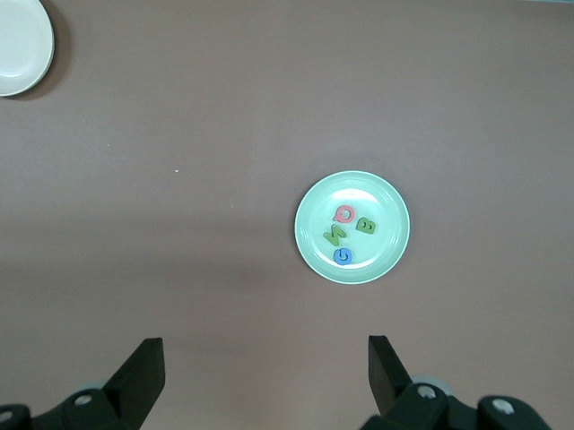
Input: i need the depth for the spot at (x=365, y=105)
1: 270.7 cm
2: 60.3 cm
3: 573.6 cm
4: 127.8 cm
Output: 2
Input: the depth at the spot at (x=435, y=137)?
1: 36.3 cm
2: 13.1 cm
3: 21.8 cm
4: 60.4 cm
Output: 4
Input: Checking: how far is the spot at (x=435, y=137) from the spot at (x=521, y=203)?
1: 3.4 cm
2: 19.4 cm
3: 10.9 cm
4: 6.1 cm
Output: 2
Input: What depth does the camera see the spot at (x=332, y=83) at?
1: 60.2 cm
2: 33.7 cm
Output: 1
